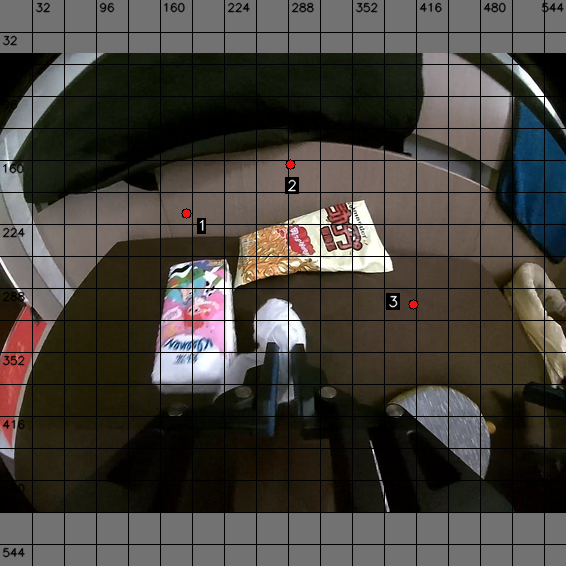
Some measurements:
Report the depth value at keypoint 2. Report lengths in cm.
Its depth is about 19.6 centimeters.

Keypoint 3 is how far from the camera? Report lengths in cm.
That's 17.8 centimeters.

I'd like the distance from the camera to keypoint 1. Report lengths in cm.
Roughly 24.6 centimeters.

